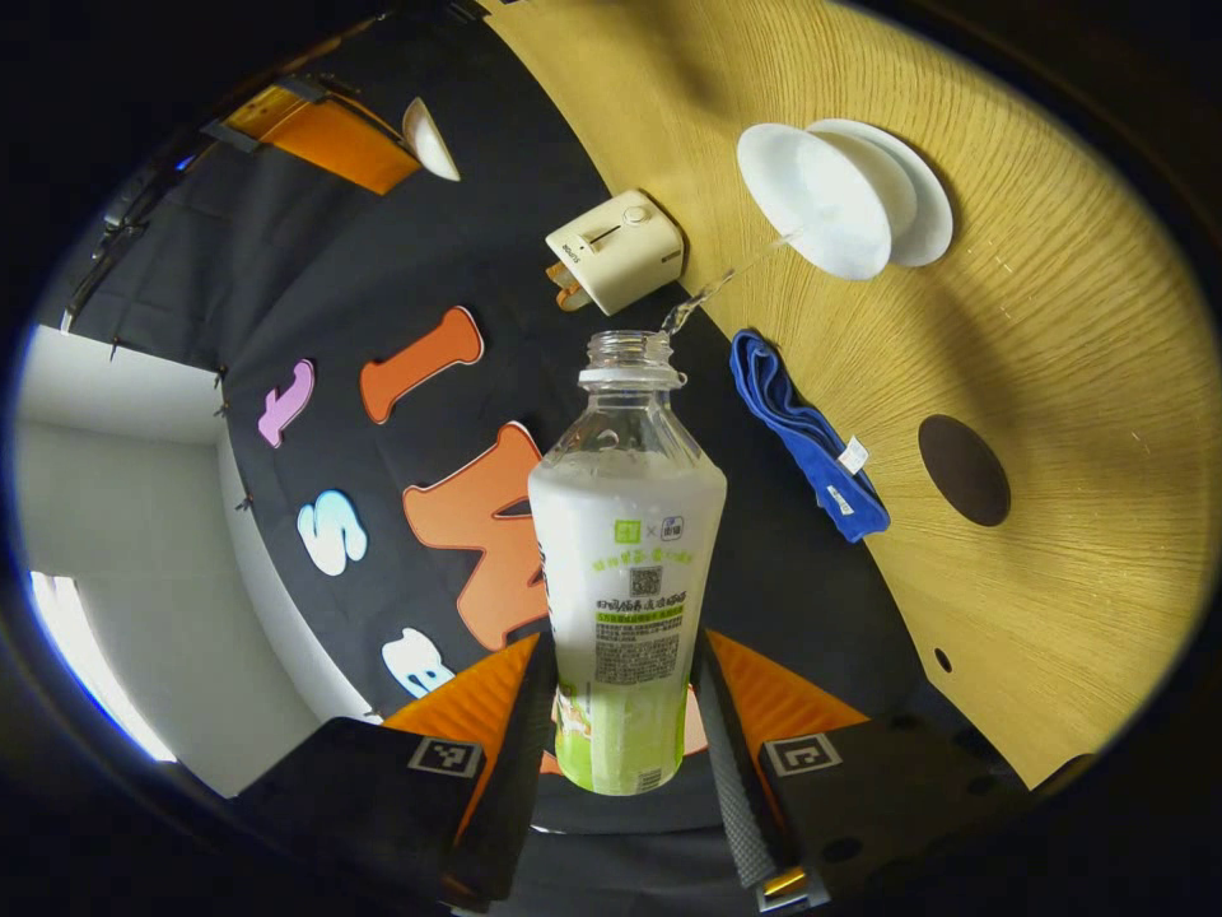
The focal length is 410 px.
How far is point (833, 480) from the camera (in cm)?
48.5
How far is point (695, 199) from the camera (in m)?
0.33
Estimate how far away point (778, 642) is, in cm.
57.0
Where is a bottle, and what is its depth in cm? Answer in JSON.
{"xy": [628, 485], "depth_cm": 9.3}
